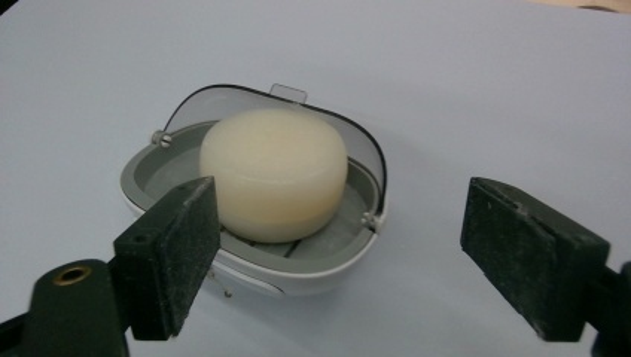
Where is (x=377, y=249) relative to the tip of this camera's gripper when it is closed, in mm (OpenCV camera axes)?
(26, 33, 68)

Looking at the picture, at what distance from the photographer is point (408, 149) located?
0.204 metres

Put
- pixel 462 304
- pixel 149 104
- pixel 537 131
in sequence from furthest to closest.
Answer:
pixel 149 104 > pixel 537 131 > pixel 462 304

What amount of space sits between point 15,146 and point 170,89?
0.145 m

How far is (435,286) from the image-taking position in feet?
0.546

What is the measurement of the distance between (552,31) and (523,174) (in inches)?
4.68

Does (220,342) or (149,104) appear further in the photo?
(149,104)

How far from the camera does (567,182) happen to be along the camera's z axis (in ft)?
0.584

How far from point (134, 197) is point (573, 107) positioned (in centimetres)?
25.5

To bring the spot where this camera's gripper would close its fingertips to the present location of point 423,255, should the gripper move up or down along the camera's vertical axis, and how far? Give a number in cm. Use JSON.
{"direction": "down", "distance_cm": 3.5}

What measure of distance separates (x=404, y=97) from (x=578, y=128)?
104mm

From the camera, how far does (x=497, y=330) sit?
0.153 m

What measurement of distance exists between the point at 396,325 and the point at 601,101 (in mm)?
183

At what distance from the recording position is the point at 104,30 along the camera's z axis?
329 mm

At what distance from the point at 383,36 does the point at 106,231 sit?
24.6cm

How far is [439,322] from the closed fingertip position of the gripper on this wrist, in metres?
0.096

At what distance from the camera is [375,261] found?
17.7cm

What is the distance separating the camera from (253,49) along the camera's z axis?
0.271m

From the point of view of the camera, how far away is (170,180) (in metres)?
0.175

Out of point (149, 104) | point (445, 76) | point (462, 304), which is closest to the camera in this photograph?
point (462, 304)

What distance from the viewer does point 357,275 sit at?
0.176 metres

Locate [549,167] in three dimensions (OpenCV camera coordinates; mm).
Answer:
(134, -6, 183)

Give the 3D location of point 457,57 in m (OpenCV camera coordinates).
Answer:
(0.102, -0.086, 0.230)

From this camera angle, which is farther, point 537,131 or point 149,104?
point 149,104

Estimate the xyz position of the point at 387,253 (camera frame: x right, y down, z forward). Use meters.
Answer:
(0.040, 0.042, 0.178)

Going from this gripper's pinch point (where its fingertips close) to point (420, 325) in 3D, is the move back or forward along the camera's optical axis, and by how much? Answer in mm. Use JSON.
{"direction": "forward", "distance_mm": 47}

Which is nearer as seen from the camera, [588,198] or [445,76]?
[588,198]
